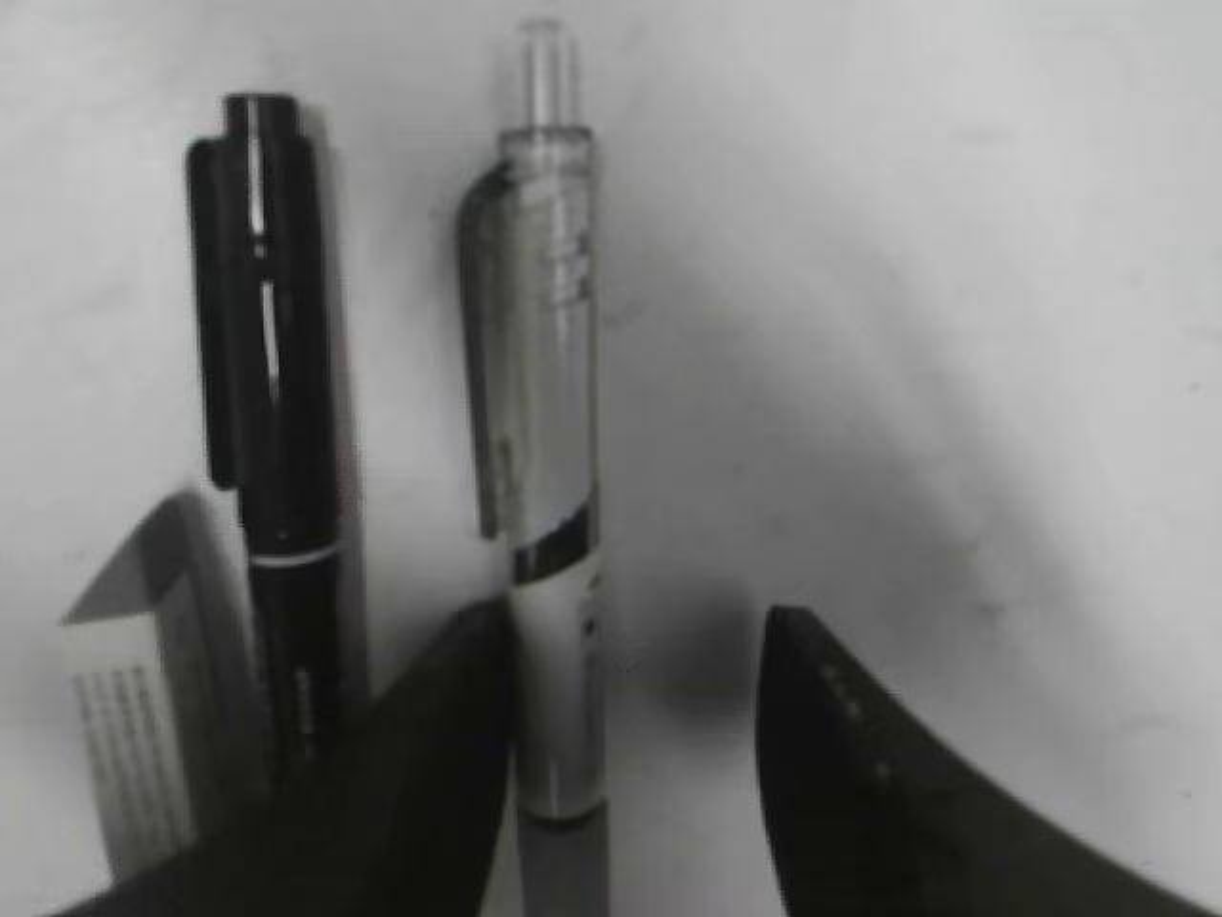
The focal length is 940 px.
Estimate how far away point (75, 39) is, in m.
0.100
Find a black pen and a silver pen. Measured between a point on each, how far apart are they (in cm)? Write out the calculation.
Black pen: at (275, 440), depth ≈ 10.3 cm
Silver pen: at (545, 476), depth ≈ 11.2 cm
Offset across the image ≈ 2.9 cm
Depth offset = 11.2 - 10.3 = 0.9 cm
Straight-line distance = √(offset across the image² + depth offset²) = √(2.9² + 0.9²) = 3.0 cm
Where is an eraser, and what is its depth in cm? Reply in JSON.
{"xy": [132, 726], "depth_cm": 10.5}
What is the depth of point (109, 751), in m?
0.104
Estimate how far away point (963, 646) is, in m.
0.137
